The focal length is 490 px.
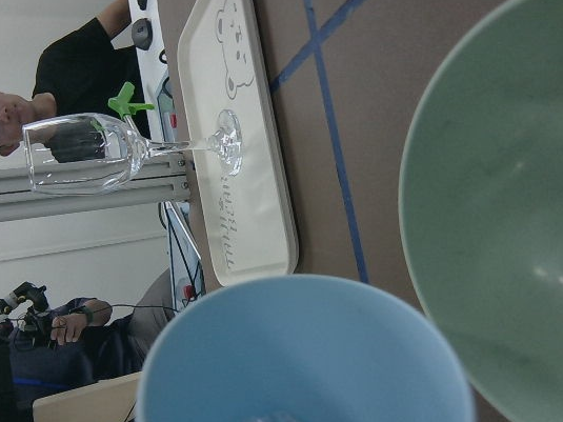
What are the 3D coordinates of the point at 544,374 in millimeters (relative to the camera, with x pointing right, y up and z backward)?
(92, -57, -173)

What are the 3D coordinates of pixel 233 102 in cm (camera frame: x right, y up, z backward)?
(-4.9, 11.1, -49.9)

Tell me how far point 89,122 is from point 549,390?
0.409 m

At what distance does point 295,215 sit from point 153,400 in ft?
0.878

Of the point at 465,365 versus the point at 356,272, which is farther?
the point at 356,272

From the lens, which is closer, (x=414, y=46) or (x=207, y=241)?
(x=414, y=46)

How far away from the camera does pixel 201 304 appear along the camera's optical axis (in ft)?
0.600

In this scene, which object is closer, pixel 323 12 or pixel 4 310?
pixel 323 12

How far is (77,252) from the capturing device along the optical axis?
2.404 metres

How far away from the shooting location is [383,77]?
0.938ft

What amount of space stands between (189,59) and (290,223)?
1.030ft

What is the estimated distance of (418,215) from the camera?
19.7cm

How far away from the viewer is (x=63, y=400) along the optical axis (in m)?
1.123

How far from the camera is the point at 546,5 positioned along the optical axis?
14.6cm

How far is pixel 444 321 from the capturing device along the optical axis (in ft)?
0.626

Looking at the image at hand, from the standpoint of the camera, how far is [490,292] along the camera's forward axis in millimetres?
193

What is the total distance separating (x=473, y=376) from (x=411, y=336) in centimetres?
3.1
